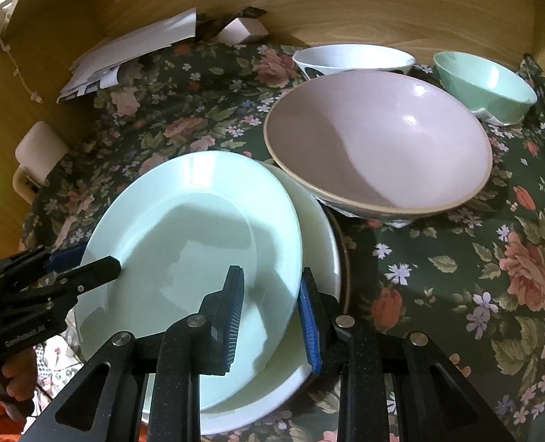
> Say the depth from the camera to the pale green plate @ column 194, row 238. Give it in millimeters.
I'd say 160 millimeters.
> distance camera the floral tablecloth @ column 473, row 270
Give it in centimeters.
Around 11.3 centimeters.
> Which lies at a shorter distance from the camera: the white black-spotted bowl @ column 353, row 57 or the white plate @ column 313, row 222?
Going with the white plate.
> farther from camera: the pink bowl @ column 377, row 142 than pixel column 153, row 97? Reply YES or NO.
NO
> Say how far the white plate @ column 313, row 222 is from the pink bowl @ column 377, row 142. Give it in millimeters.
Looks like 108 millimeters.
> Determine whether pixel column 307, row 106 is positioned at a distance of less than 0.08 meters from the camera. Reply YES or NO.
NO
